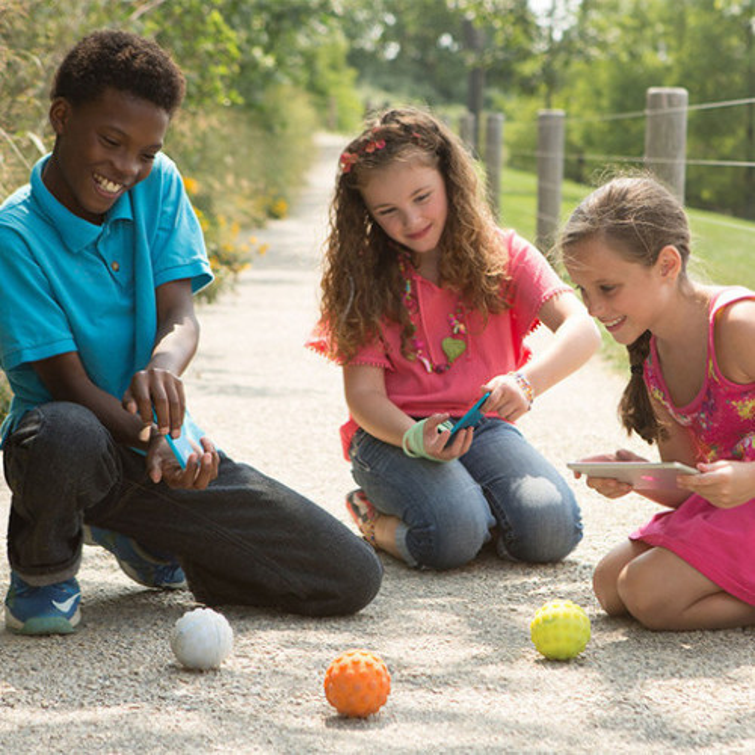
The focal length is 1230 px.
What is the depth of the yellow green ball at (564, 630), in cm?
266.2
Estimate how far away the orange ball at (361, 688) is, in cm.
235.0
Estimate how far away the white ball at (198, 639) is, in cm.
260.7
